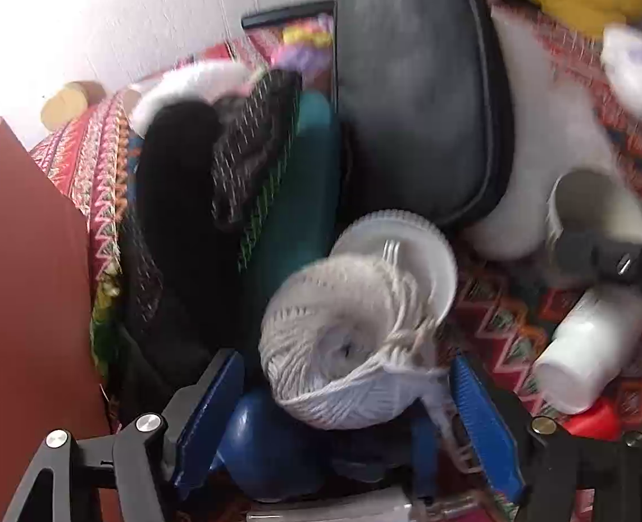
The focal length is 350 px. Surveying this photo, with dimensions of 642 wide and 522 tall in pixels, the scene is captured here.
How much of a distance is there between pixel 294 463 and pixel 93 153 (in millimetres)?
355

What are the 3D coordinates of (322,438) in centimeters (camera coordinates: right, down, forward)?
(0.0, 6.7, 11.9)

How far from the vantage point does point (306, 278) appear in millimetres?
118

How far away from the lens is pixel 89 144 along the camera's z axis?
1.027 ft

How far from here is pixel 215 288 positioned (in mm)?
131

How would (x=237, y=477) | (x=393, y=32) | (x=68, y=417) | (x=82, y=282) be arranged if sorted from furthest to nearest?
(x=82, y=282) → (x=393, y=32) → (x=68, y=417) → (x=237, y=477)

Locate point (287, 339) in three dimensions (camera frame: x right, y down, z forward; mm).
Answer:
(-11, 25, 110)

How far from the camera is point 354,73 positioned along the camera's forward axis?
6.89 inches

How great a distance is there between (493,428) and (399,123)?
13.6 cm

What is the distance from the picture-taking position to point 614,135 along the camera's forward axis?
21.8 cm

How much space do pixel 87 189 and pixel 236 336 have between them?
0.246 meters

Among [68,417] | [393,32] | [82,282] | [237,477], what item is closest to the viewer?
[237,477]

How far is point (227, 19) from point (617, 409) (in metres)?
0.634

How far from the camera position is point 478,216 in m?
0.132

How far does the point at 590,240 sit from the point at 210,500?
0.658 ft

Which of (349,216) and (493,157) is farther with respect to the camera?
(349,216)

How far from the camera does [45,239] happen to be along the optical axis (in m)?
0.174

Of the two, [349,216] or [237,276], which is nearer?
[237,276]

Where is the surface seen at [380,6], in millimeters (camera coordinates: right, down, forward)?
(32, -147, 158)

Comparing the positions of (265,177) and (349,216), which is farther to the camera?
(349,216)

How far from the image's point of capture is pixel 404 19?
0.483ft

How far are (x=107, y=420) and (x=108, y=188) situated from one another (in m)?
0.197

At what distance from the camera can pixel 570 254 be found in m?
0.114
